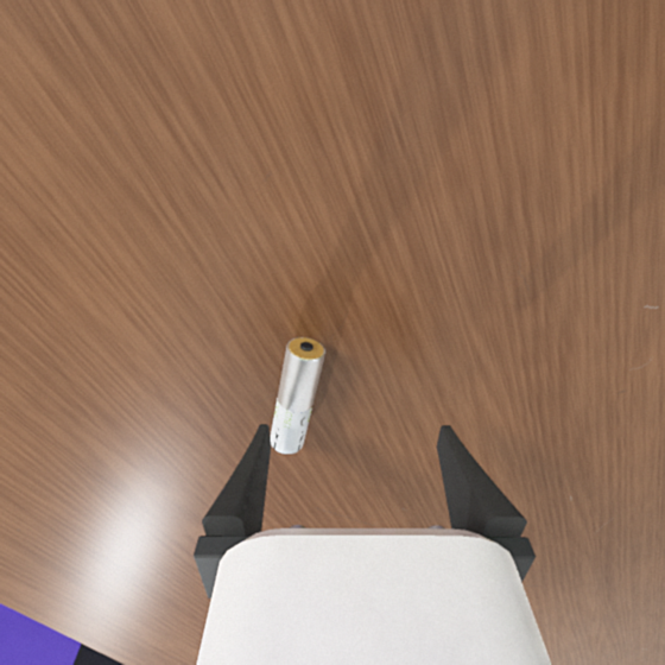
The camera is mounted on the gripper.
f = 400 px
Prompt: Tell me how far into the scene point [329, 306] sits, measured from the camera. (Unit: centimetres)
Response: 14.7 cm

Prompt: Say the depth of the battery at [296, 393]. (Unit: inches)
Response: 5.9 in

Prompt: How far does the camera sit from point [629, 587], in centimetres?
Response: 28.4 cm

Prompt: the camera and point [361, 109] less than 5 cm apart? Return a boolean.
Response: False

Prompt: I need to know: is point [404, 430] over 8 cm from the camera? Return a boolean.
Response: True

